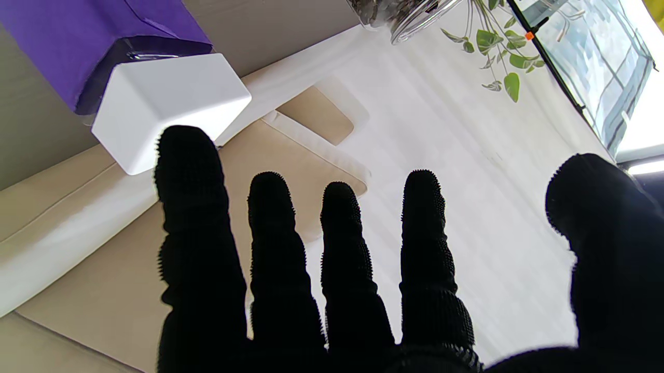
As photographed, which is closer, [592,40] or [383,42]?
[383,42]

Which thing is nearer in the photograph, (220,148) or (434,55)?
(220,148)

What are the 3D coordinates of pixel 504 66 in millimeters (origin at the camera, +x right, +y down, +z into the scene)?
(450, -321, 767)

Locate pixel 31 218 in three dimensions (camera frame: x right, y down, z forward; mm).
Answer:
(-390, 45, 354)

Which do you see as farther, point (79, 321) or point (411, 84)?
point (411, 84)

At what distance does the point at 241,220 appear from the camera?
0.412 m

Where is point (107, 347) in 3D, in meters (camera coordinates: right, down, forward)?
(-0.288, 0.203, 0.347)

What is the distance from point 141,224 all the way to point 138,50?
36.2cm

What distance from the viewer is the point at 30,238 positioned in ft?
1.147

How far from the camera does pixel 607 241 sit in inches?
2.24

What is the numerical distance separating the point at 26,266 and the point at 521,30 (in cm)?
120.0

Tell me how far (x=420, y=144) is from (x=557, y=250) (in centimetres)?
48.0

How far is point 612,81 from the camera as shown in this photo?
3.638 ft

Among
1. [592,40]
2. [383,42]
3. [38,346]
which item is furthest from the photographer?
[592,40]

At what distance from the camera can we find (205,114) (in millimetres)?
144

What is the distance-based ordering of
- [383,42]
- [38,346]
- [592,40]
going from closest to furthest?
[38,346] → [383,42] → [592,40]

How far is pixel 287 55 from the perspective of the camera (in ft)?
1.597

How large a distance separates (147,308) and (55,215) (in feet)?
0.556

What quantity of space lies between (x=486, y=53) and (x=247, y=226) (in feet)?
2.434

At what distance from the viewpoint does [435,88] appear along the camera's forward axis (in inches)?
25.61

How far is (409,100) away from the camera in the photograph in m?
0.611

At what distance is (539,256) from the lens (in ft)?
2.273

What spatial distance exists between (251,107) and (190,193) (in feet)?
1.297
